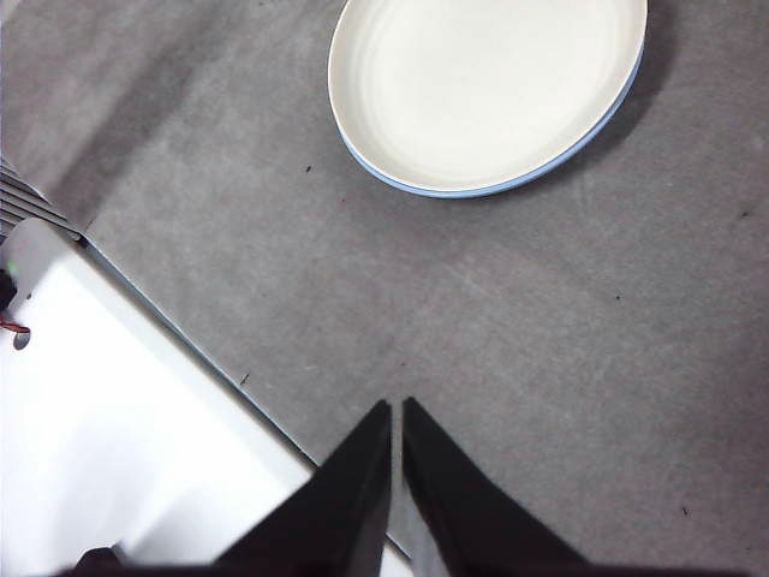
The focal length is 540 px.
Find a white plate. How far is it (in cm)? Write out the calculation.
Location: (480, 84)
Endpoints: (329, 99), (623, 99)
Apparent span = 623 - 329 = 294 px
True span ~ 18.7 cm
Distance from the camera = focal length * true span / apparent span = 540 * 18.7 / 294 = 34.3 cm
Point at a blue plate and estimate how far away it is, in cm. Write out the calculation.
Location: (421, 188)
Endpoints: (329, 99), (624, 99)
Apparent span = 624 - 329 = 295 px
True span ~ 18.7 cm
Distance from the camera = focal length * true span / apparent span = 540 * 18.7 / 295 = 34.2 cm
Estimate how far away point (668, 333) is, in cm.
28.2
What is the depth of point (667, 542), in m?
0.26
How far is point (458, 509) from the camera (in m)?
0.08
